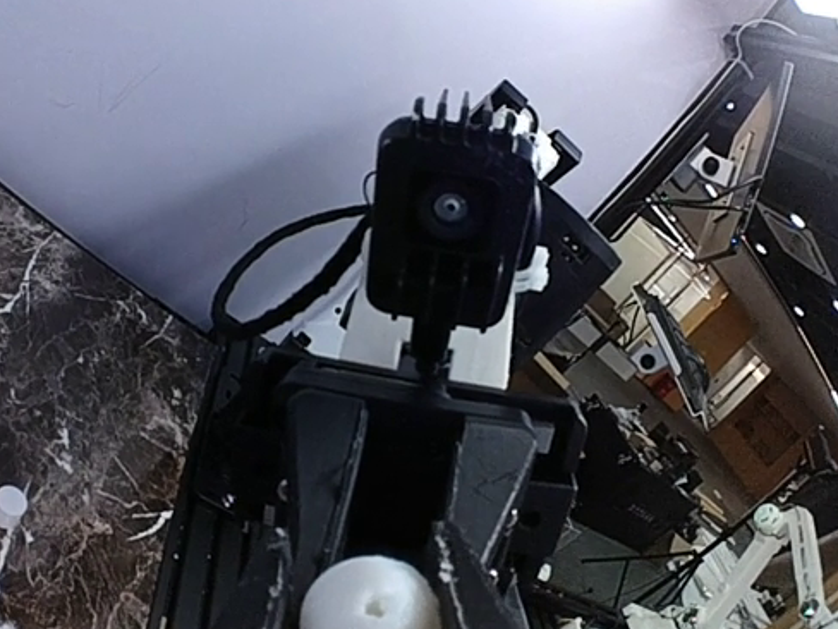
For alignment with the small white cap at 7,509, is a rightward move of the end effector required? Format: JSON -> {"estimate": false}
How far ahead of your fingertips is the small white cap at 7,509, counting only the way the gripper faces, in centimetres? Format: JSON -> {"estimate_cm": 15.2}
